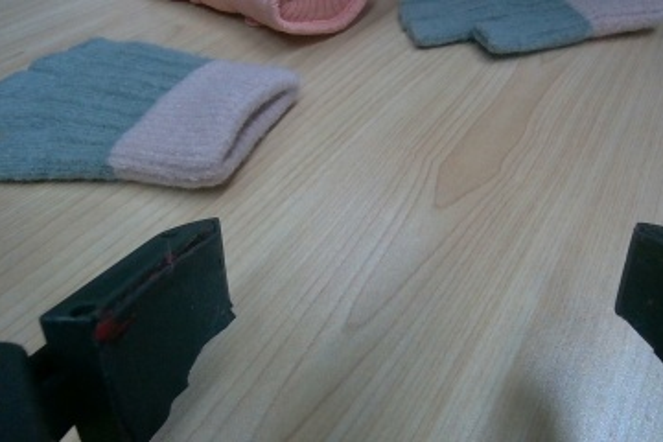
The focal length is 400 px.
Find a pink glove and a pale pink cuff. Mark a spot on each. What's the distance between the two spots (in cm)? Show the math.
Pink glove: pixel (334, 19), depth ≈ 24.6 cm
Pale pink cuff: pixel (185, 148), depth ≈ 16.1 cm
Difference in the image plane ≈ 10.7 cm
Depth difference = 24.6 - 16.1 = 8.5 cm
Straight-line distance = √(difference in the image plane² + depth difference²) = √(10.7² + 8.5²) = 13.7 cm
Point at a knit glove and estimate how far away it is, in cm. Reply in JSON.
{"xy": [144, 113], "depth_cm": 18.2}
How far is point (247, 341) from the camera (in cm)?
12.2
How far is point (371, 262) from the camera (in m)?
0.140
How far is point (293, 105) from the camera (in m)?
0.204
